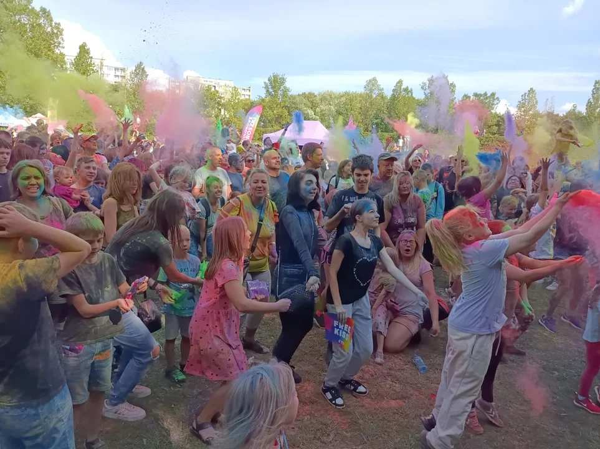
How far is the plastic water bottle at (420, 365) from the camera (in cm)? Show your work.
Edges: (413, 354), (425, 372)
True size ≈ 23.1 cm
Apparent size = √((425 - 413)² + (372 - 354)²) = 22 px
Focal length ≈ 430 px
Distance = focal length · true size / apparent size = 430 · 23.1 / 22 = 451.5 cm
